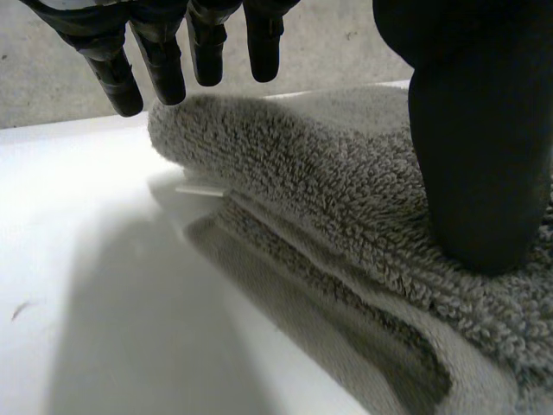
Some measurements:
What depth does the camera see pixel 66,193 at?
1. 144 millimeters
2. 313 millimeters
2
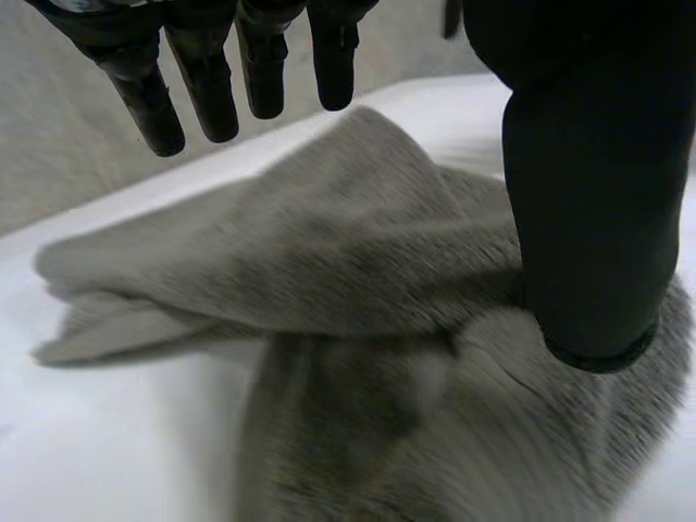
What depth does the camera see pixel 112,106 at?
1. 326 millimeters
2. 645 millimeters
2
